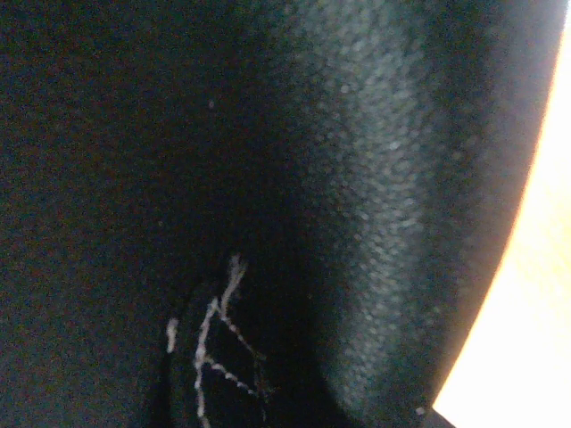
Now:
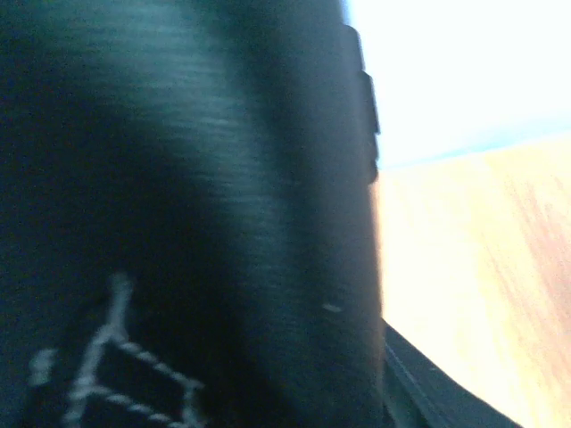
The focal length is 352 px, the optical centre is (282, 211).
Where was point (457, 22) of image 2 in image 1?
out of view
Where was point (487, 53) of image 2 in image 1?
out of view
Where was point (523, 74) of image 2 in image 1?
out of view
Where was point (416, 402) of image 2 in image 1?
on the gripper
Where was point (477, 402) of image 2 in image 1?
on the gripper
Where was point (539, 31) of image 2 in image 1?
out of view
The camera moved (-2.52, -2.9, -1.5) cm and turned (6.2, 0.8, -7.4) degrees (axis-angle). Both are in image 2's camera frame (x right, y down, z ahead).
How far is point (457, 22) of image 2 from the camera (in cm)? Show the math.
Match in image 1: out of view, so can't triangulate
Depth ≈ 53.4 cm
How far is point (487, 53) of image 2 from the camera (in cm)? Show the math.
Match in image 1: out of view, so can't triangulate
Depth ≈ 56.0 cm
